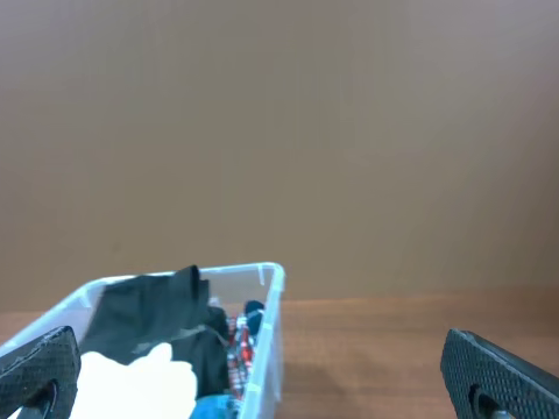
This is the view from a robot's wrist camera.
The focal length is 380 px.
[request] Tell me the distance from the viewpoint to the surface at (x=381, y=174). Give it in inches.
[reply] 22.7
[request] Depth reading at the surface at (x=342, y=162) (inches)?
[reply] 22.9
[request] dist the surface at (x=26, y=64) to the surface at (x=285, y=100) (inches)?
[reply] 17.5
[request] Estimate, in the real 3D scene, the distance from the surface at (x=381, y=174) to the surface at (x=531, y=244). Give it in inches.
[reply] 9.8
